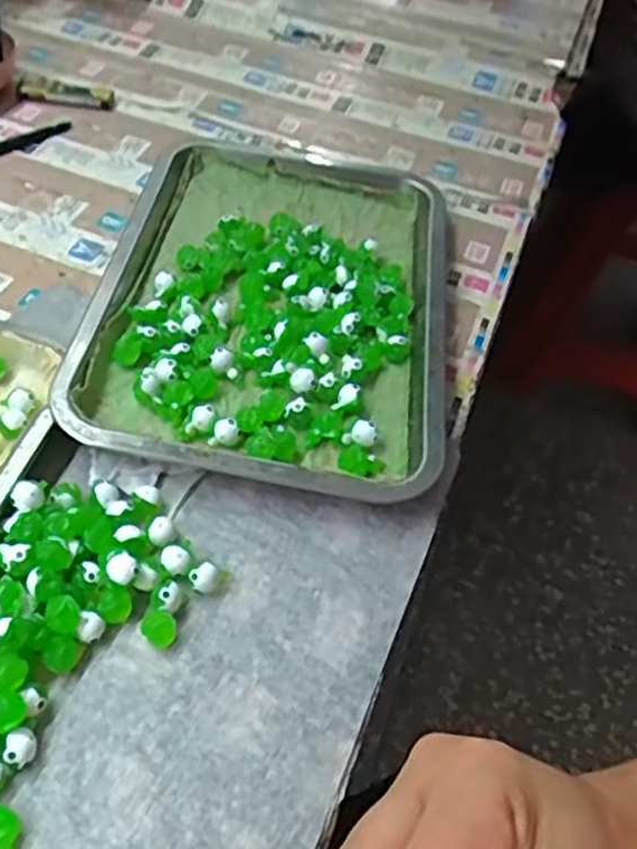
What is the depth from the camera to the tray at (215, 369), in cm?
49.3
